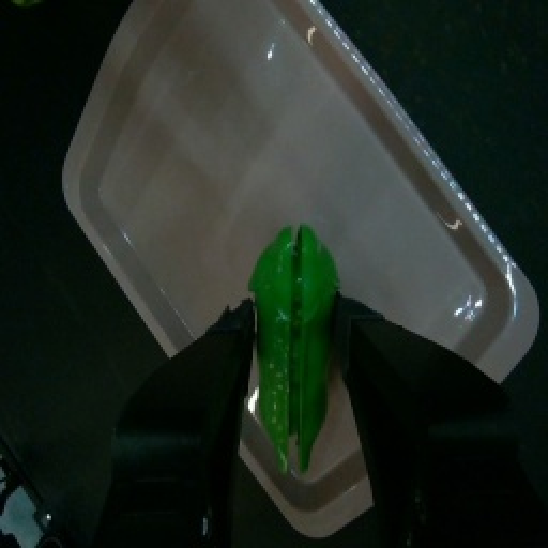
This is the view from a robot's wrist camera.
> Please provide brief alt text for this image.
Green gripper fingers above a pale tray
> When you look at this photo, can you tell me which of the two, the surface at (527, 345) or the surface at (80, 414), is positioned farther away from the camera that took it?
surface at (80, 414)
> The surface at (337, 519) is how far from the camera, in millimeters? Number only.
178
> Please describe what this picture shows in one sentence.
The picture shows a gripper with bright green fingers and black supports above a pale, pinkish-grey tray with rounded corners on a dark surface.
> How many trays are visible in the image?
There is one tray visible.
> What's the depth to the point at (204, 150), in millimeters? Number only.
181
